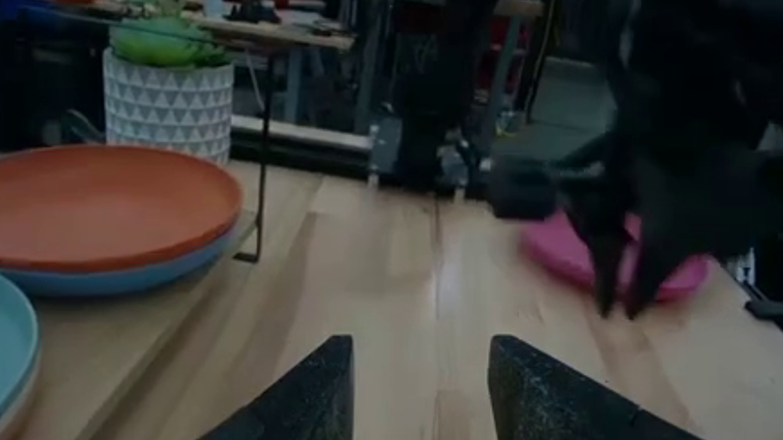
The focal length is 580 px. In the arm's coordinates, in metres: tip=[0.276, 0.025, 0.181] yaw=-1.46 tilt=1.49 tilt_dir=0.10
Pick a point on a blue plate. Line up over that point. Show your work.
Blue plate: pixel (45, 284)
Going straight down, the gripper lands: below the picture
Error right in the picture ≈ -0.190 m
Error up in the picture ≈ 0.208 m
Picture right, in the arm's axes = (cos(yaw), sin(yaw)) = (cos(-1.46), sin(-1.46)) = (0.111, -0.994)
Picture up, in the arm's axes = (-sin(yaw), cos(yaw)) = (0.994, 0.111)
Move = error right · picture right + error up · picture up = -0.190 · (0.111, -0.994) + 0.208 · (0.994, 0.111) = (0.186, 0.212) m
New position = tip + move = (0.276, 0.025) + (0.186, 0.212) = (0.462, 0.237) m
Length of the move = √(0.186² + 0.212²) = 0.282 m
Lined up already (within 0.02 m)? 0.282 ≥ 0.02, so no
